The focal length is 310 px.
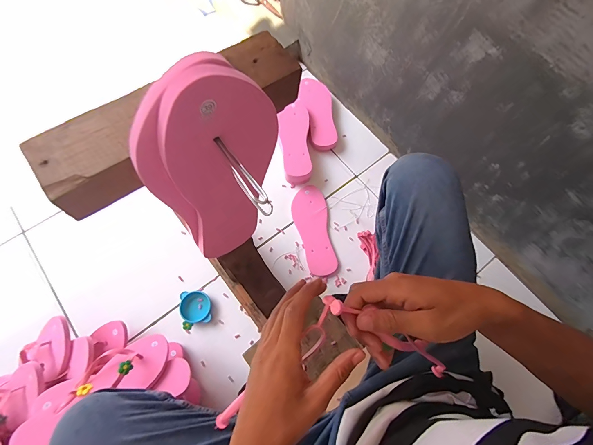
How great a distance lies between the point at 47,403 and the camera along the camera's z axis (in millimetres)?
517

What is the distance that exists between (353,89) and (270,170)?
0.34m

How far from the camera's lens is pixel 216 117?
209 millimetres

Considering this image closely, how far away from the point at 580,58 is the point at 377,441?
0.60 meters

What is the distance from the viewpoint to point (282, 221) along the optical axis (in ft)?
2.66

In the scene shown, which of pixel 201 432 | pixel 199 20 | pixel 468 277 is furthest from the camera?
pixel 199 20

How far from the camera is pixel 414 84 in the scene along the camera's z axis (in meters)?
0.70

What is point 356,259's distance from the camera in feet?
2.55

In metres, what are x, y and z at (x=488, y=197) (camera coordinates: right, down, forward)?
(0.442, -0.058, 0.703)

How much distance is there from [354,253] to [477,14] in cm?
53.0

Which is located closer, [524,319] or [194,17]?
[524,319]

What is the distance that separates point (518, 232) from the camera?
69.5 centimetres

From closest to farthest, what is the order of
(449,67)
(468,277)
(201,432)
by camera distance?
(201,432) → (468,277) → (449,67)

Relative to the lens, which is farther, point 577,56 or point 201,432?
point 577,56

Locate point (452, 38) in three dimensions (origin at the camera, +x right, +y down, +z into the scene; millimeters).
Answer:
(295, -347, 577)

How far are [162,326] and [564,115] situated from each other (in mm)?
867

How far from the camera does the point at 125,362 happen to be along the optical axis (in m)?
0.53

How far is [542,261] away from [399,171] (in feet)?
1.66

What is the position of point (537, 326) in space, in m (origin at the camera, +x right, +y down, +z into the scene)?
(0.231, 0.099, 0.292)

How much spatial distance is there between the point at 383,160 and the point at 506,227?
35.3 centimetres

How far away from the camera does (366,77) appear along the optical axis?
81.5cm

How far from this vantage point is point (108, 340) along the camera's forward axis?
0.64 metres

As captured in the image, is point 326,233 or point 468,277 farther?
point 326,233
